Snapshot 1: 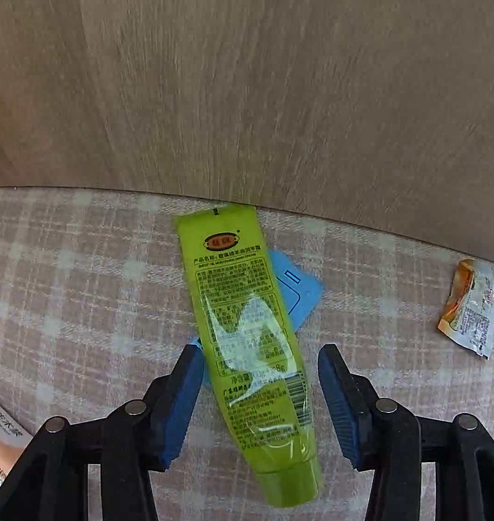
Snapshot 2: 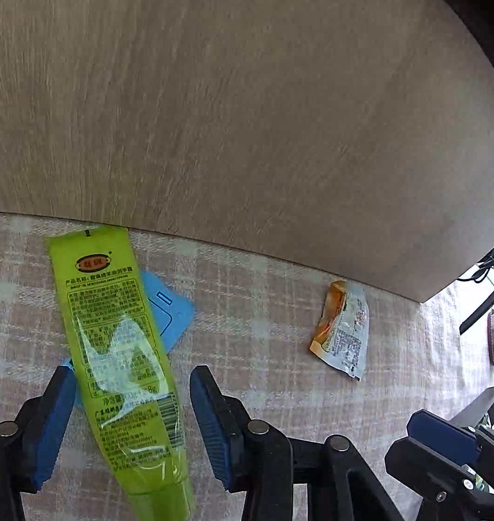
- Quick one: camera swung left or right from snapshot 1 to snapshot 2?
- Right.
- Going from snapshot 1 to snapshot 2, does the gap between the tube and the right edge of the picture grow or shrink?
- Grow.
